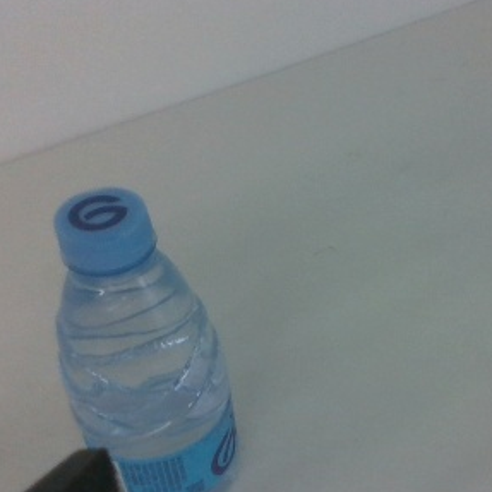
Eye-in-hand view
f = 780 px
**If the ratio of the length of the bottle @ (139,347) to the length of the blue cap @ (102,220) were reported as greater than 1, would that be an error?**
no

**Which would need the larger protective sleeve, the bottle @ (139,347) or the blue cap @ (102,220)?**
the bottle

